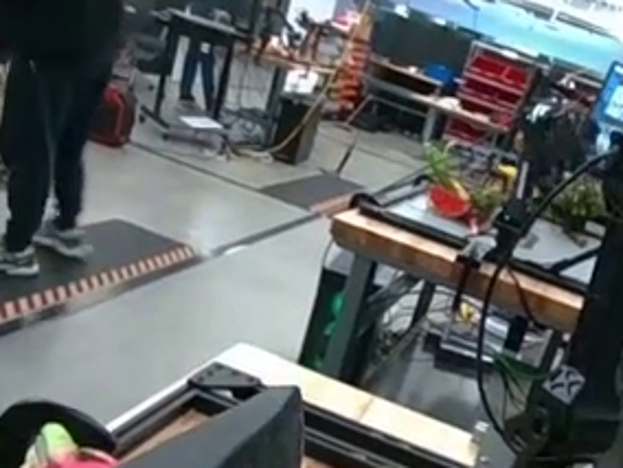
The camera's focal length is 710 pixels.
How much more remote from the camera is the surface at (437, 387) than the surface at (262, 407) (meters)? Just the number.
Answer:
2.44
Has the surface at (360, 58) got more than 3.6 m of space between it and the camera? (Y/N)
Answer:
Y
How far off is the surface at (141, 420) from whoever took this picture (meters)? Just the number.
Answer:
0.72
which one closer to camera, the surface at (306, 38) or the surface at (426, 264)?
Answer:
surface at (426, 264)
